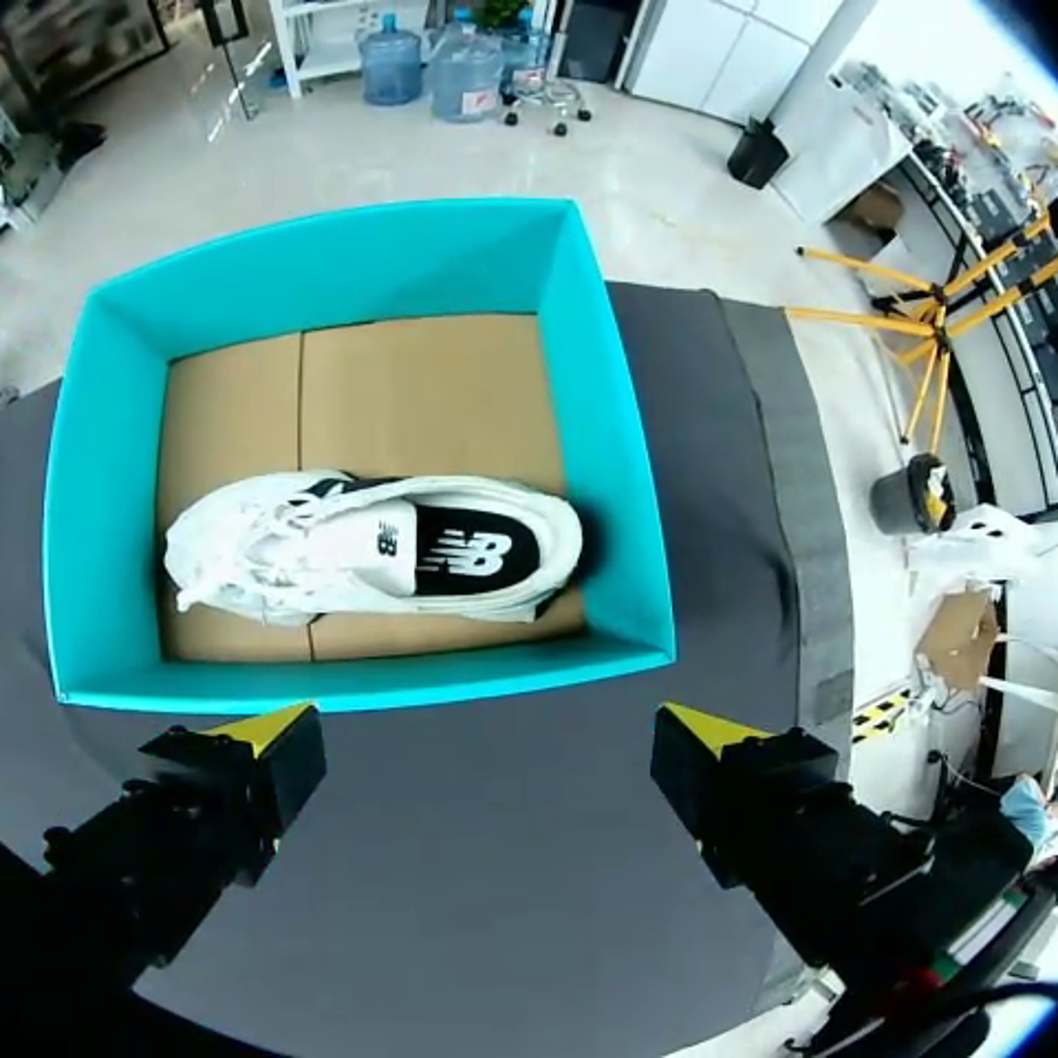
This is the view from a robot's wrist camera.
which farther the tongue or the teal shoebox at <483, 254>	the teal shoebox
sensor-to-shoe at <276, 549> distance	10.1 inches
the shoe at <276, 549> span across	2.9 inches
